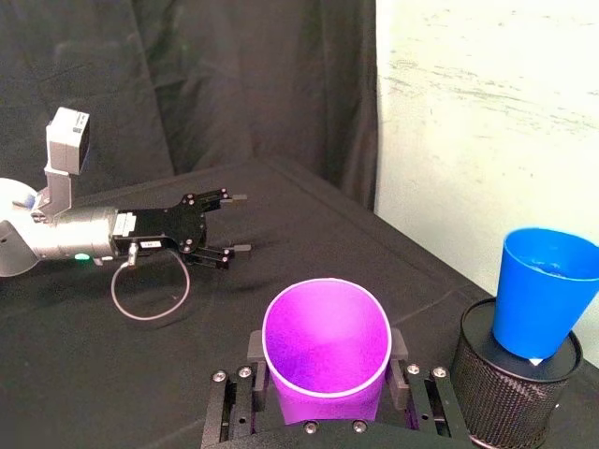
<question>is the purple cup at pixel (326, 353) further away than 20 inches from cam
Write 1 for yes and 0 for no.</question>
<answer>0</answer>
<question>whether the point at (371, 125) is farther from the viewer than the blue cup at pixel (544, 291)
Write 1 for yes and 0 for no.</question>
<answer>1</answer>
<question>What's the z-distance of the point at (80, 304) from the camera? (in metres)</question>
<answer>0.478 metres</answer>
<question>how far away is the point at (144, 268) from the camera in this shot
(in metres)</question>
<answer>0.535 metres</answer>
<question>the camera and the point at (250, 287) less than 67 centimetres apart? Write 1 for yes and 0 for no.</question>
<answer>1</answer>
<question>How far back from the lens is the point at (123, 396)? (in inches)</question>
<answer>14.3 inches</answer>
